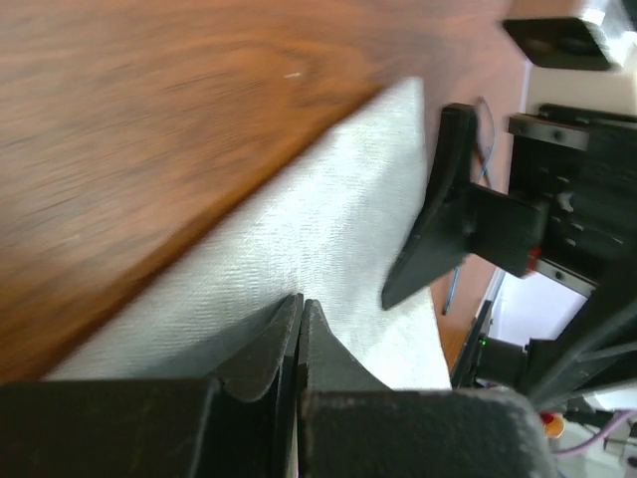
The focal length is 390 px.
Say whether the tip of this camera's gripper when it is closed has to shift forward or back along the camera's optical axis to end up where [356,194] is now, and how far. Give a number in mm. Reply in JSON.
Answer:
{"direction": "forward", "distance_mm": 31}

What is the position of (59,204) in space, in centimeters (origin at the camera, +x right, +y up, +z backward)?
(-5.5, 0.8, -7.9)

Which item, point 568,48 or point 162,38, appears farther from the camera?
point 568,48

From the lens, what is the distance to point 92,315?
0.291 feet

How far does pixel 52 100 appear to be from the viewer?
2.94 inches

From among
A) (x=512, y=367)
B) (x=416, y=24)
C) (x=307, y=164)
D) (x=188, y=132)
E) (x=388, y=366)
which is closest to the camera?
(x=188, y=132)

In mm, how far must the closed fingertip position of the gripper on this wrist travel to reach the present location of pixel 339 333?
54

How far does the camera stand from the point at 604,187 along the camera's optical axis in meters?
0.170

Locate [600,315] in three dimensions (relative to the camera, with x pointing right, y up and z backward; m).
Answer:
(0.108, -0.028, -0.150)

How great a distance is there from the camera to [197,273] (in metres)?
0.109

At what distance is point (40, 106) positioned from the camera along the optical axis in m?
0.073

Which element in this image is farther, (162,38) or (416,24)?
(416,24)

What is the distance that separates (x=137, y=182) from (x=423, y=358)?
0.261m

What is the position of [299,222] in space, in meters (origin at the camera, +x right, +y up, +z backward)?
(-0.010, 0.007, -0.146)

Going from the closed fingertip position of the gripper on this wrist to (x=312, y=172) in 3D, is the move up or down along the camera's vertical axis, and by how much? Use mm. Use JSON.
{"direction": "up", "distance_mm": 50}

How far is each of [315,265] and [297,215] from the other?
27 mm

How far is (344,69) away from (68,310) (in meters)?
0.133

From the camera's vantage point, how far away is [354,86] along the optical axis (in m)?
0.170

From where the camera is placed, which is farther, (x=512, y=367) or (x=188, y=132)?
(x=512, y=367)

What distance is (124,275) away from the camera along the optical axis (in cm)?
9.4

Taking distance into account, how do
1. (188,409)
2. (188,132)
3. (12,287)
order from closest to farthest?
(188,409)
(12,287)
(188,132)

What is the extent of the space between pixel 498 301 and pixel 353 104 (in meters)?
0.697

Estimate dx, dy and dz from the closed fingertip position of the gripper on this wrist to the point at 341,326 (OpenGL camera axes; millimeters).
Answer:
(17, -18, -47)

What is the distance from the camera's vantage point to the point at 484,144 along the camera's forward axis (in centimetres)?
42.1

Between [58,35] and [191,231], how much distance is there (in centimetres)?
5.3

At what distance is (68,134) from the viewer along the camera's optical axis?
78 mm

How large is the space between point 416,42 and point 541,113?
0.079 m
